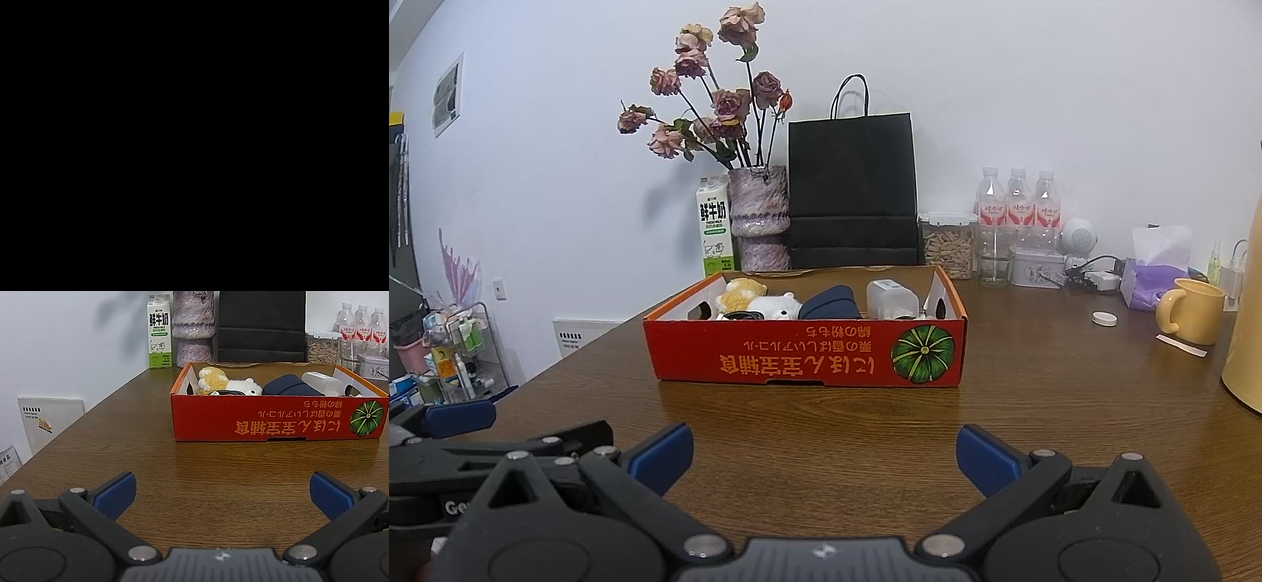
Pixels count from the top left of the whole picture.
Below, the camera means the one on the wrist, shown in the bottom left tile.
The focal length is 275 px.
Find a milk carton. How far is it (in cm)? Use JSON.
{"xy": [158, 331], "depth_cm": 81.9}
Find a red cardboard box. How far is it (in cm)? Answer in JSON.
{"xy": [279, 419], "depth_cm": 37.5}
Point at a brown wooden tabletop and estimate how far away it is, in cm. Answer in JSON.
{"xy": [86, 453], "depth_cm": 35.5}
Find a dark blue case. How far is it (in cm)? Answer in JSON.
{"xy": [286, 387], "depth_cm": 45.2}
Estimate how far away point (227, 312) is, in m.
0.77
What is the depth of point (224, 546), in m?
0.22
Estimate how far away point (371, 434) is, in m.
0.39
